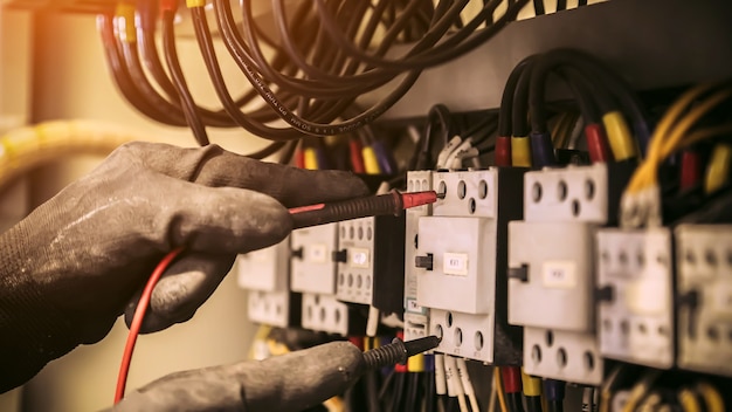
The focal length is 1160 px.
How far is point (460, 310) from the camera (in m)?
0.717
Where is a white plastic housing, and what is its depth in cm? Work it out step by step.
Pixel: (460, 263)
Edges: (460, 355), (462, 172)
Size in pixels = √((462 − 460)² + (355 − 172)²) = 183 px
Actual size ≈ 11.4 cm
Distance = focal length × actual size ÷ size in pixels = 1160 × 11.4 ÷ 183 = 72.3 cm
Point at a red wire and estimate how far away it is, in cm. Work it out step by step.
Pixel: (139, 322)
Edges: (115, 403), (179, 247)
Size in pixels = √((179 − 115)² + (403 − 247)²) = 169 px
Actual size ≈ 9.6 cm
Distance = focal length × actual size ÷ size in pixels = 1160 × 9.6 ÷ 169 = 65.9 cm
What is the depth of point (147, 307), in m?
0.676
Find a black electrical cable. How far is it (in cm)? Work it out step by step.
Pixel: (181, 80)
Edges: (163, 13), (201, 145)
Size in pixels = √((201 − 163)² + (145 − 13)²) = 137 px
Actual size ≈ 9.4 cm
Distance = focal length × actual size ÷ size in pixels = 1160 × 9.4 ÷ 137 = 79.6 cm
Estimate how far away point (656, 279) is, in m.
0.605
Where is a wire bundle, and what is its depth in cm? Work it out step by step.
Pixel: (591, 101)
Edges: (501, 110), (643, 112)
Size in pixels = √((643 − 501)² + (112 − 110)²) = 142 px
Actual size ≈ 8.5 cm
Distance = focal length × actual size ÷ size in pixels = 1160 × 8.5 ÷ 142 = 69.4 cm
